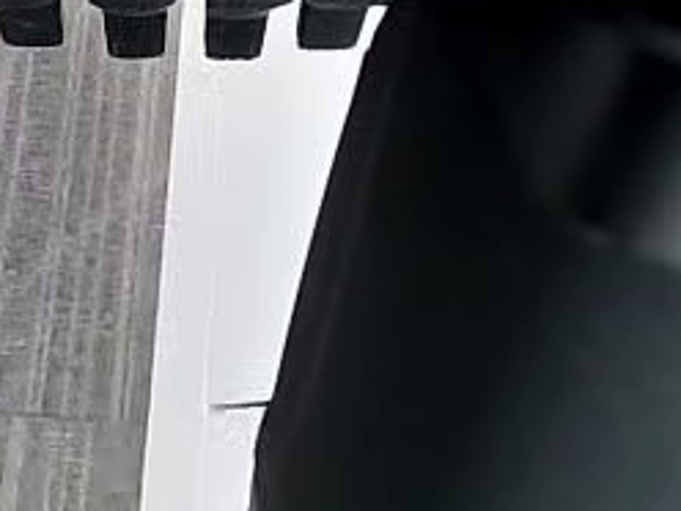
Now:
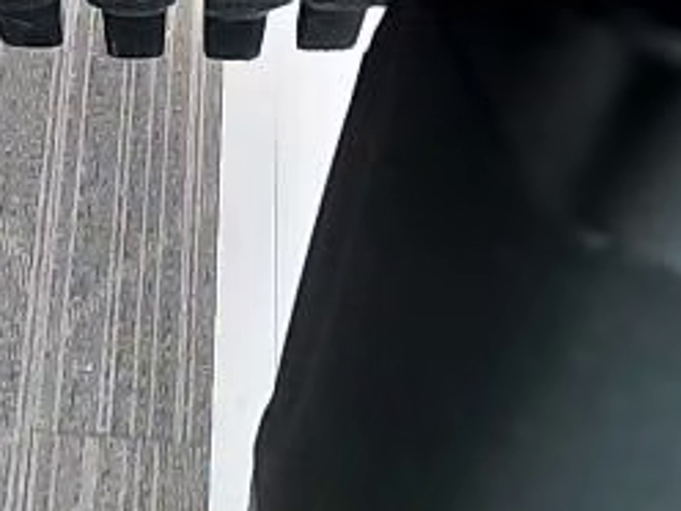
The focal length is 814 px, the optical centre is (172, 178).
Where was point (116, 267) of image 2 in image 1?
[55, 241]
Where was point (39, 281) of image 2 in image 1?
out of view
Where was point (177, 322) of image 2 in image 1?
[117, 301]
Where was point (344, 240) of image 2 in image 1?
on the gripper
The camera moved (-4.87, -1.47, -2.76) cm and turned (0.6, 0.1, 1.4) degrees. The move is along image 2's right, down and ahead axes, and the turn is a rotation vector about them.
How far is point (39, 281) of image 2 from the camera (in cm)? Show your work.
In image 1: out of view, so can't triangulate
Estimated depth ≈ 65.4 cm
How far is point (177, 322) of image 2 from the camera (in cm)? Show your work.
In image 1: (117, 301)
Lens distortion: small
Corrected for the turn = (117, 301) rotated by (-0.6, -0.1, -1.4) degrees = (119, 311)
Shift in x = 119 − 177 = -58 px
Pixels from centre = 119 − 172 = -53 px
Depth = (focal length × move right − pixels from centre × move ahead) / shift = (814 × (-4.87) − (-53) × (-2.76)) / (-58) = (-3964.18 − 146.28) / (-58) = -4110.46 / (-58) = 70.9 cm
